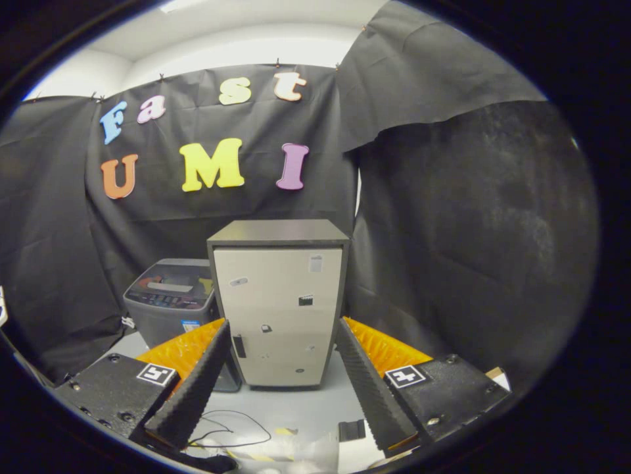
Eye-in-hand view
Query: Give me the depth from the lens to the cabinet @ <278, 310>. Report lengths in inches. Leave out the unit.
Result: 23.2
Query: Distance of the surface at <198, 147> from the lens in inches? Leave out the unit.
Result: 36.2
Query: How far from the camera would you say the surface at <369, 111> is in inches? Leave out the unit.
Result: 28.0
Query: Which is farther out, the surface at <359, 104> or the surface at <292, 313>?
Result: surface at <359, 104>
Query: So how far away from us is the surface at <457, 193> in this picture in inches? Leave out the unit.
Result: 18.9
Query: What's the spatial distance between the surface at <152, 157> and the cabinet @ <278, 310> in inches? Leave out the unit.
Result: 46.6
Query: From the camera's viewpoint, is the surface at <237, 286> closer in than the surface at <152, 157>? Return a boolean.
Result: True
